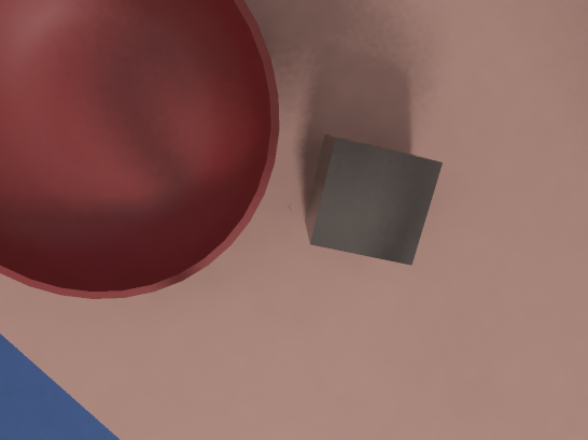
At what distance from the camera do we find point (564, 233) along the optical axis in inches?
8.26

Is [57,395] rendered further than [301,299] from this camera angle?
Yes

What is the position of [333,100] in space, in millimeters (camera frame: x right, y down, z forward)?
(17, -52, 193)

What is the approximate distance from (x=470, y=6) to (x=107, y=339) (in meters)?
0.223

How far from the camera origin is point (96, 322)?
0.699ft

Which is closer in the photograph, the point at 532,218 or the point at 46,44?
the point at 46,44

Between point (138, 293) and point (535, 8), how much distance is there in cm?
20.0

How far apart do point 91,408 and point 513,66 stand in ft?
0.847

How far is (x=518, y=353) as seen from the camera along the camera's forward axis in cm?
22.4

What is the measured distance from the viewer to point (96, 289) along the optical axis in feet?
0.559

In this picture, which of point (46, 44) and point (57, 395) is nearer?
point (46, 44)

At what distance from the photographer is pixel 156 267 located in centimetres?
17.9

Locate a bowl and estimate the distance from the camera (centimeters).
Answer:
(109, 127), 18.9 centimeters

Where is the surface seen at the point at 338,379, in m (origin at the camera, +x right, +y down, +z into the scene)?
(0.023, 0.082, 0.224)

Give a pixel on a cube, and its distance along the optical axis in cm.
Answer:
[369, 199], 16.2 cm

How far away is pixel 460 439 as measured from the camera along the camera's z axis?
0.234m

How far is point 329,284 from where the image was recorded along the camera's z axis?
0.212 m

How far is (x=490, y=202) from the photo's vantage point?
0.674 ft

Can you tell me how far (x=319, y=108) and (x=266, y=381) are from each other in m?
0.137
